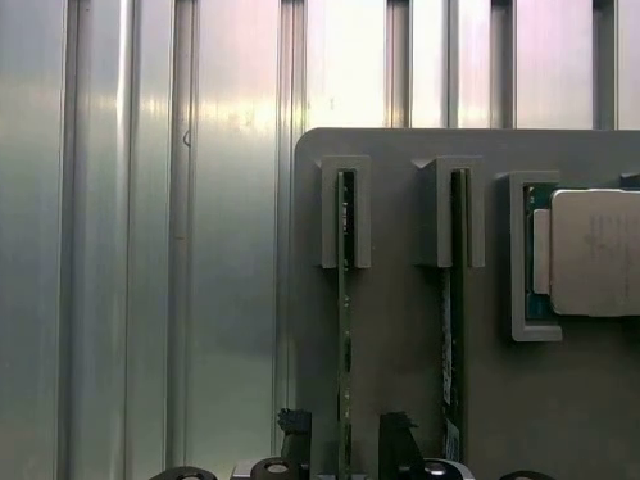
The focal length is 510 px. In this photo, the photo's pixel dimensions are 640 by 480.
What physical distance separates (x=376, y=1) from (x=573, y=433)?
17.5 centimetres

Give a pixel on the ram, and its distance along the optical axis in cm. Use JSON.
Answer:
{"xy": [346, 312], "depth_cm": 16.9}

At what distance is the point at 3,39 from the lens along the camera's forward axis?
185 millimetres

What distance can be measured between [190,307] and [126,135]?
0.223 feet

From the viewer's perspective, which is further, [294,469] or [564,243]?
[564,243]

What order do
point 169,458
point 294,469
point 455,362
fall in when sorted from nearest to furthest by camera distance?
point 294,469
point 455,362
point 169,458

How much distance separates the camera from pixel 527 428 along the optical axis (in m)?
0.180

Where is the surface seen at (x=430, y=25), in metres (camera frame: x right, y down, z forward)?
(0.042, -0.082, 0.192)

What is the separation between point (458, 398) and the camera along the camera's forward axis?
0.164 meters

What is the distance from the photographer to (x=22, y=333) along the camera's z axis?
183mm

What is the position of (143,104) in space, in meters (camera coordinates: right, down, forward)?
(-0.066, -0.050, 0.188)

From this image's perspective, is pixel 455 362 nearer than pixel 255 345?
Yes

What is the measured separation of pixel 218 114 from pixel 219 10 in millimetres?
40

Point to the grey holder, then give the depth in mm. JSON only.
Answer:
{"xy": [580, 440], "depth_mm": 180}

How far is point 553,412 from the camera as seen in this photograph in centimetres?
18.0

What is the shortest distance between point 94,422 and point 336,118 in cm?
14.3

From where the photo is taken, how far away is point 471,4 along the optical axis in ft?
0.630

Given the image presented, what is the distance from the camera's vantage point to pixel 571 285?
0.169m

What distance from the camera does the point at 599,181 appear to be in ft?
0.603
